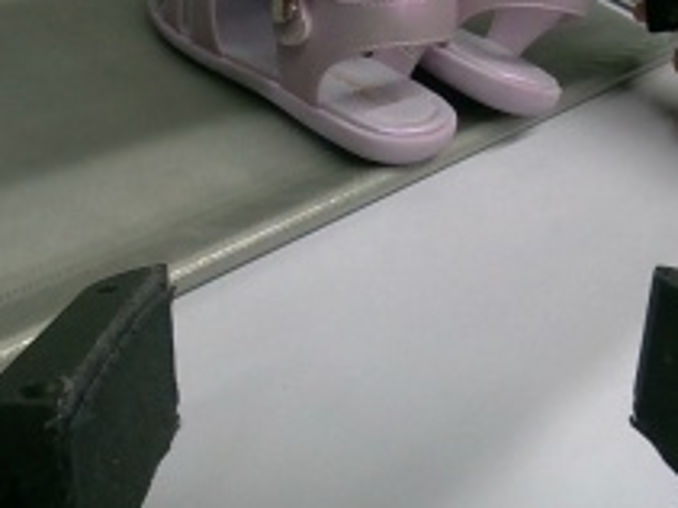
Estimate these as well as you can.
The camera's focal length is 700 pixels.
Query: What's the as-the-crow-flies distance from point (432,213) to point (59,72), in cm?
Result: 16.3 centimeters
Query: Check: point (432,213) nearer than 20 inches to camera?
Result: Yep
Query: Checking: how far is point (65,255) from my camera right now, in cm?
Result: 21.9 centimeters
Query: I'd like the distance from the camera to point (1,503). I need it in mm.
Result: 67 millimeters
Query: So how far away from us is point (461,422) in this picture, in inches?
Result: 7.9 inches
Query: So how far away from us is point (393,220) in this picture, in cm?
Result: 26.0 centimeters
